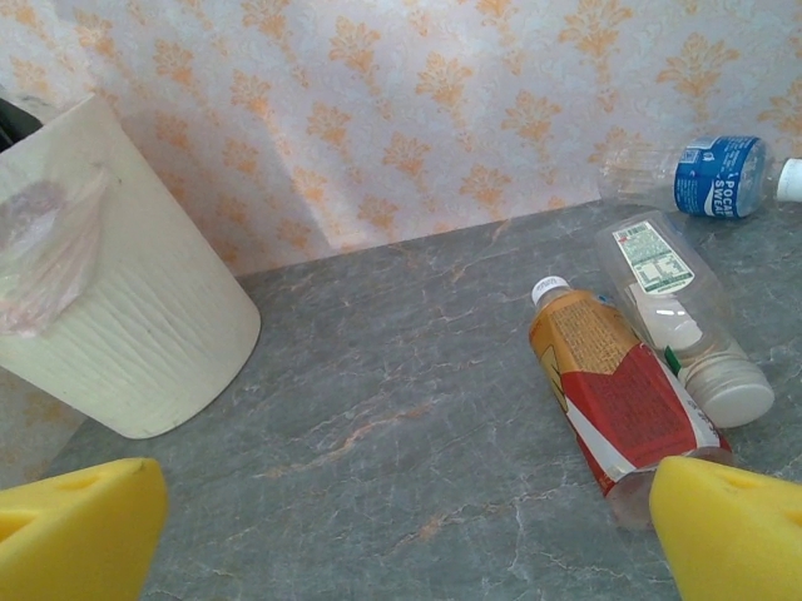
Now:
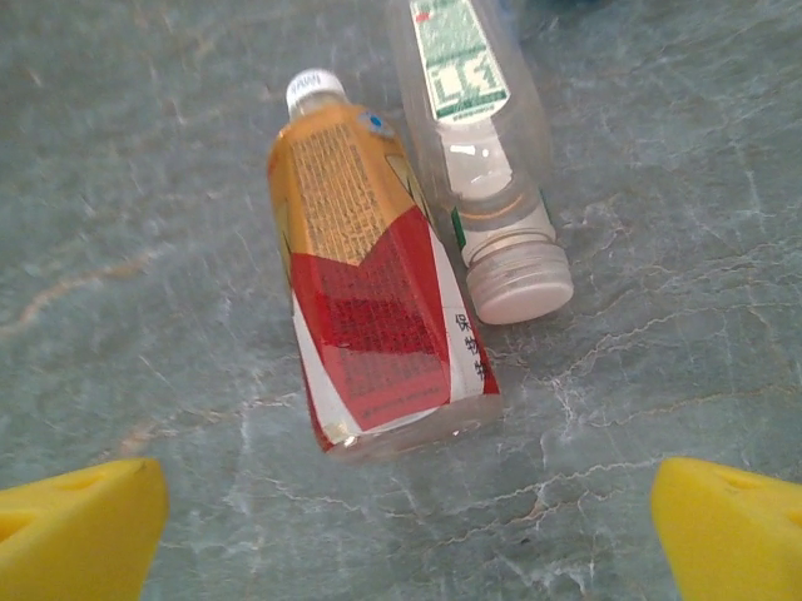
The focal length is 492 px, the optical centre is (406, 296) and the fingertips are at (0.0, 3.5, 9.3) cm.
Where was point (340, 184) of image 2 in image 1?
[589, 331]
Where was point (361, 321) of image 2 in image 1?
[621, 405]
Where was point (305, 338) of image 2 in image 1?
[580, 421]
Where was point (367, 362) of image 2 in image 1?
[632, 428]
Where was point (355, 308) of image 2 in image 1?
[615, 398]
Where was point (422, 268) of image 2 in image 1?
[657, 374]
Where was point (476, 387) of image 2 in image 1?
[714, 441]
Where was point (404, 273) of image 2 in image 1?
[645, 376]
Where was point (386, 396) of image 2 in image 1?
[650, 446]
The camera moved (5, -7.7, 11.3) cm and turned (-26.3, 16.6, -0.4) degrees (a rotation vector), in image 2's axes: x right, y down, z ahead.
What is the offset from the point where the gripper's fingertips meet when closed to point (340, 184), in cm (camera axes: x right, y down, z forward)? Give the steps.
Same point in image 1: (589, 331)
Lens distortion: small
With the camera's turn undone = (589, 331) rotated by (26.3, -16.6, 0.4) degrees = (444, 99)
Shift in x = 444 - 340 = 104 px
Pixels from centre = 444 - 406 = 38 px
Depth = (focal length * move right - pixels from centre * move ahead) / shift = (492 * 5 - 38 * 11.3) / 104 = (2460 - 429.4) / 104 = 2030.6 / 104 = 19.5 cm
Right of the camera = (x - centre x) * depth / focal length = (340 - 406) * 19.5 / 492 = -2.6 cm
Down from the camera = (y - centre y) * depth / focal length = (184 - 296) * 19.5 / 492 = -4.4 cm
Offset = (right, down, depth) - fingertips = (-2.6, -4.4, 19.5) - (0.0, 3.5, 9.3) = (-2.6, -7.9, 10.2) cm
Between the fingers? no
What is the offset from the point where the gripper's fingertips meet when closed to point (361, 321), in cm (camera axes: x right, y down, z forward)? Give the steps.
Same point in image 1: (621, 405)
Lens distortion: small
With the camera's turn undone = (621, 405) rotated by (26.3, -16.6, 0.4) degrees = (465, 175)
Shift in y = 175 - 321 = -146 px
Pixels from centre = 175 - 296 = -121 px
Depth = (focal length * move down - pixels from centre * move ahead) / shift = (492 * (-7.7) - (-121) * 11.3) / (-146) = (-3788.4 - (-1367.3)) / (-146) = -2421.1 / (-146) = 16.6 cm
Right of the camera = (x - centre x) * depth / focal length = (361 - 406) * 16.6 / 492 = -1.5 cm
Down from the camera = (y - centre y) * depth / focal length = (321 - 296) * 16.6 / 492 = 0.8 cm
Offset = (right, down, depth) - fingertips = (-1.5, 0.8, 16.6) - (0.0, 3.5, 9.3) = (-1.5, -2.7, 7.3) cm
Between the fingers? no
